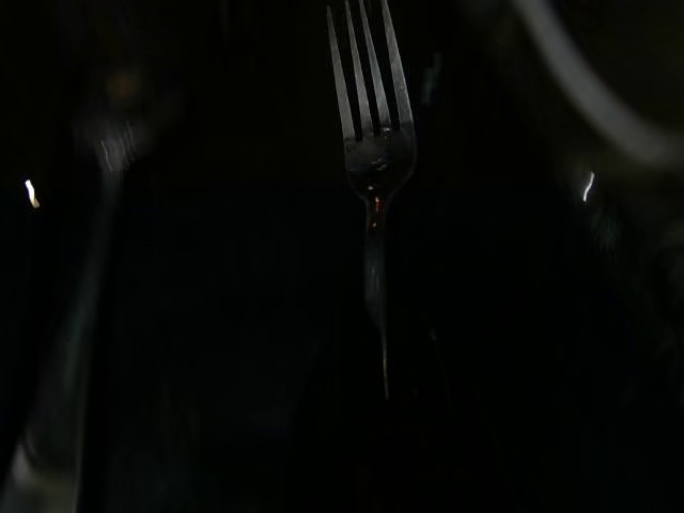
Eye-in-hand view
is the spot at x=359, y=119 closer than 9 in to the camera
Answer yes or no.
Yes.
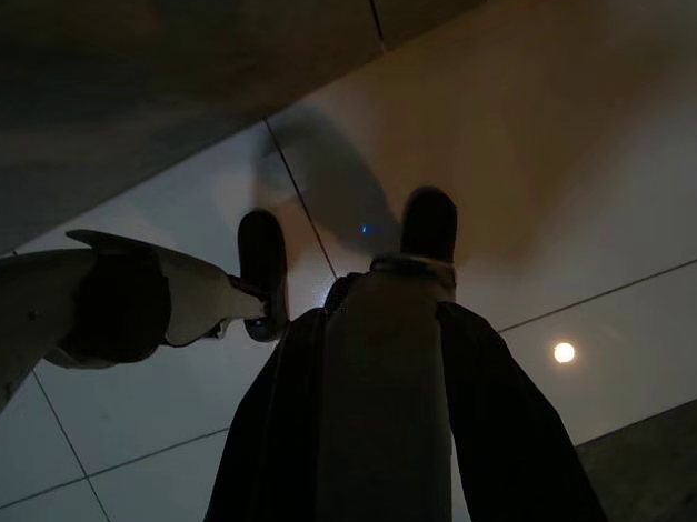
is the spot at x=387, y=410 closer than 2 in to the camera
Answer yes or no.
No.
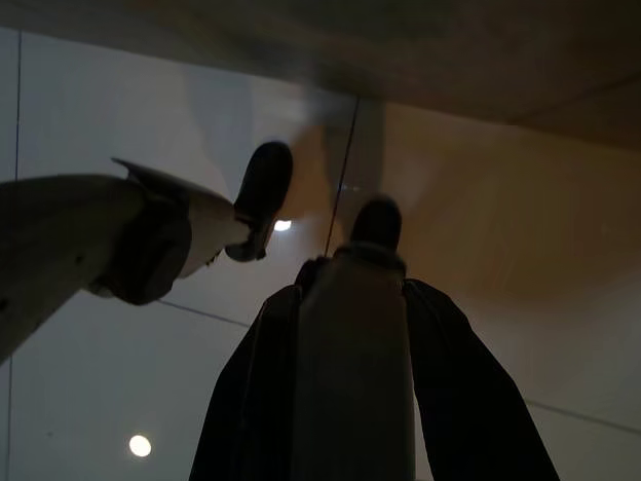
is the spot at x=508, y=13 closer than 4 in to the camera
Answer yes or no.
No.
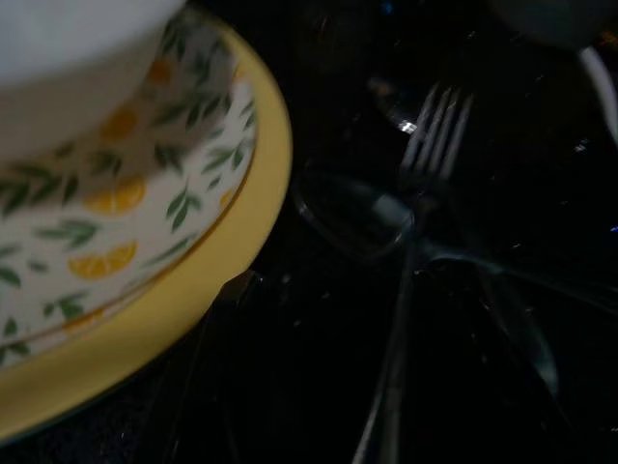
is the spot at x=119, y=166 closer than 3.1 in to the camera
Answer yes or no.
No.
